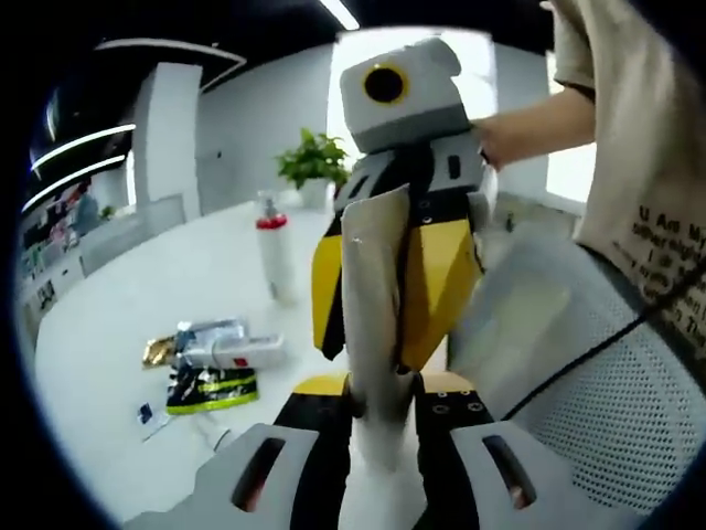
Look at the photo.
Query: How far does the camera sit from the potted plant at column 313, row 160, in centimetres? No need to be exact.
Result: 92 centimetres.
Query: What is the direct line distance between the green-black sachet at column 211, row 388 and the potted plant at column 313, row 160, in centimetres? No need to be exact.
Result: 97 centimetres.
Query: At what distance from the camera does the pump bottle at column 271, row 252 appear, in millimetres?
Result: 283 millimetres.
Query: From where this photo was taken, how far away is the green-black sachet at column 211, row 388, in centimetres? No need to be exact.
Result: 18 centimetres.
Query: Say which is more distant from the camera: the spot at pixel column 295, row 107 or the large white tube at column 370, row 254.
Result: The spot at pixel column 295, row 107.
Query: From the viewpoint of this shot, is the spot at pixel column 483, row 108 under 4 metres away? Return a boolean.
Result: True
